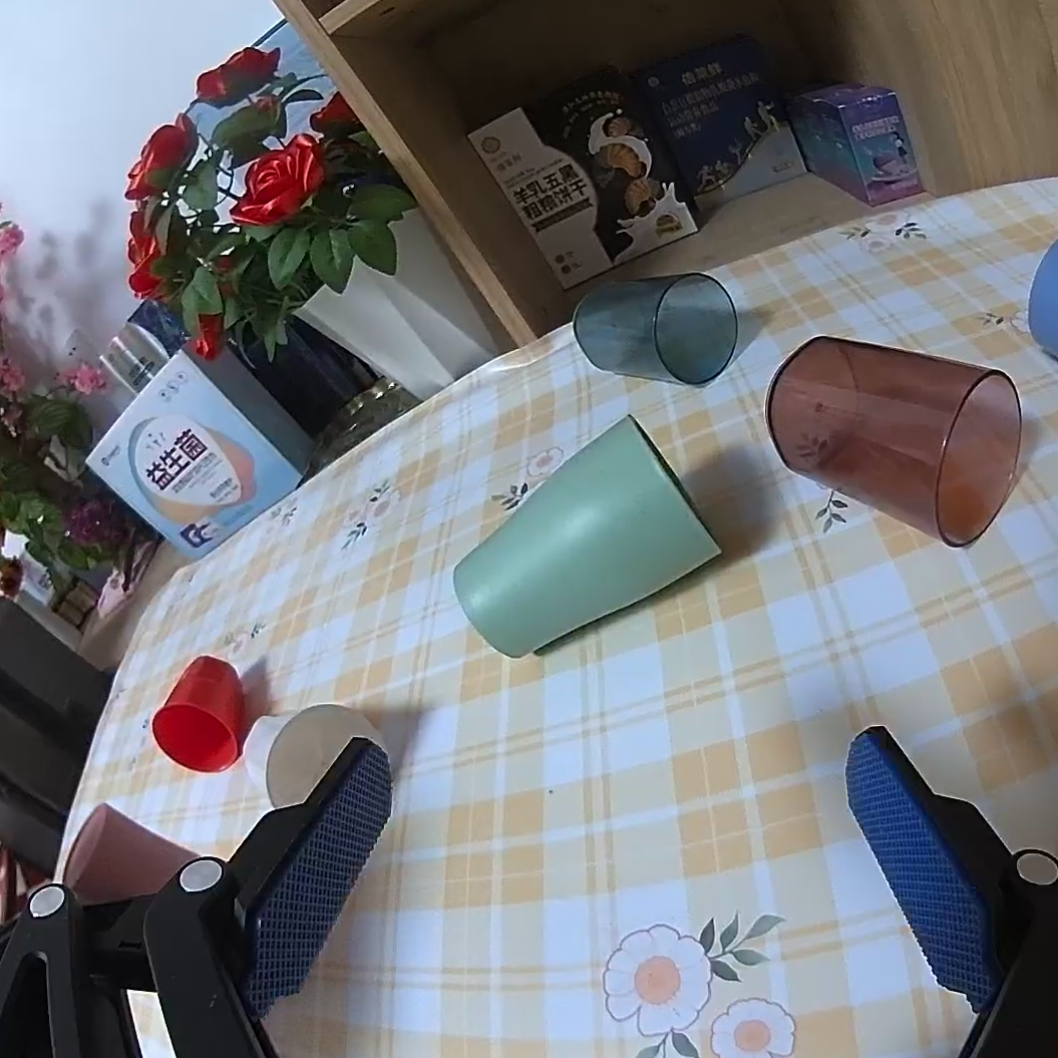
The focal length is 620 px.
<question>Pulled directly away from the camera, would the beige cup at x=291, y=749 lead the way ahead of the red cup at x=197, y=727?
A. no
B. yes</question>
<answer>A</answer>
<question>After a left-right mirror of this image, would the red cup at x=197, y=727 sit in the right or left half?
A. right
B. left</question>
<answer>A</answer>
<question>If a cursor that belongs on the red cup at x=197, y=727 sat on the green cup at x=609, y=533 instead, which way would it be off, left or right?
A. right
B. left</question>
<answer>A</answer>
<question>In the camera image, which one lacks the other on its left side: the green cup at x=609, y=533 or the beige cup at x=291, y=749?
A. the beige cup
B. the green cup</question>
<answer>A</answer>
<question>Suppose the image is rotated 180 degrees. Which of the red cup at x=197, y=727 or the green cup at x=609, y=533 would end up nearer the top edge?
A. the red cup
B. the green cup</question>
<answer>A</answer>
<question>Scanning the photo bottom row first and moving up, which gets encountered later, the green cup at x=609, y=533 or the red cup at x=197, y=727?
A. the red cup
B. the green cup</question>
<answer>B</answer>
